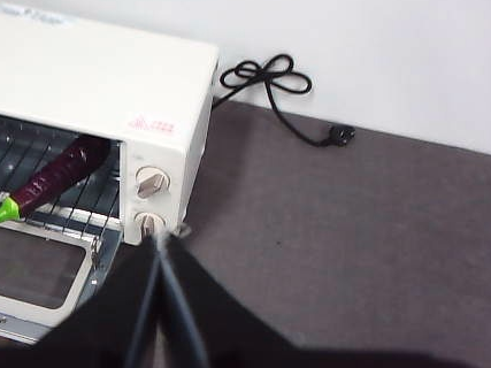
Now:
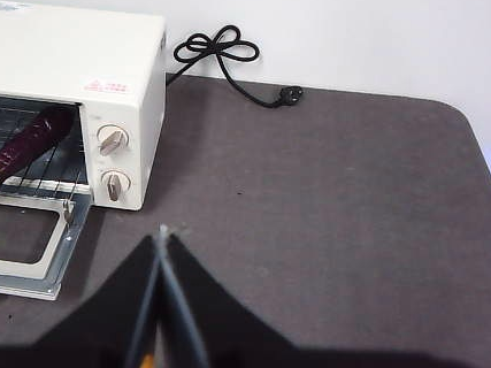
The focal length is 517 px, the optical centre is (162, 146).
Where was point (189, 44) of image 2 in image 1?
[237, 70]
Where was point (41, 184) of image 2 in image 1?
[72, 214]
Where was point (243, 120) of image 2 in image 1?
[287, 157]
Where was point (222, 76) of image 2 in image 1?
[268, 105]
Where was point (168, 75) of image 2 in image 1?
[213, 100]
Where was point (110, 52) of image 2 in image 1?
[159, 84]
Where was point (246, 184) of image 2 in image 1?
[286, 232]
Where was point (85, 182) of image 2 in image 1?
[117, 216]
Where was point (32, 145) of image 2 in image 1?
[65, 176]
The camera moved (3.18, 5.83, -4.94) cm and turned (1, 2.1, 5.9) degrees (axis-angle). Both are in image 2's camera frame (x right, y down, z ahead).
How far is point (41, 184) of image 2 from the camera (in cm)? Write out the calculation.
Match in image 1: (72, 214)
Lens distortion: small
With the camera's turn undone = (72, 214) rotated by (-1, -2.1, -5.9) degrees = (60, 234)
Shift in y = 234 - 184 = 50 px
Pixels from centre = 234 - 146 = 88 px
Depth = (focal length * move down - pixels from centre * move ahead) / shift = (517 * 5.83 - 88 * (-4.94)) / 50 = (3014.11 - (-434.72)) / 50 = 3448.83 / 50 = 69.0 cm
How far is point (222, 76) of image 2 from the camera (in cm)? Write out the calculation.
Match in image 1: (268, 105)
Lens distortion: small
With the camera's turn undone = (268, 105) rotated by (-1, -2.1, -5.9) degrees = (244, 105)
Shift in y = 105 - 76 = 29 px
Pixels from centre = 105 - 146 = -41 px
Depth = (focal length * move down - pixels from centre * move ahead) / shift = (517 * 5.83 - (-41) * (-4.94)) / 29 = (3014.11 - 202.54) / 29 = 2811.57 / 29 = 97.0 cm
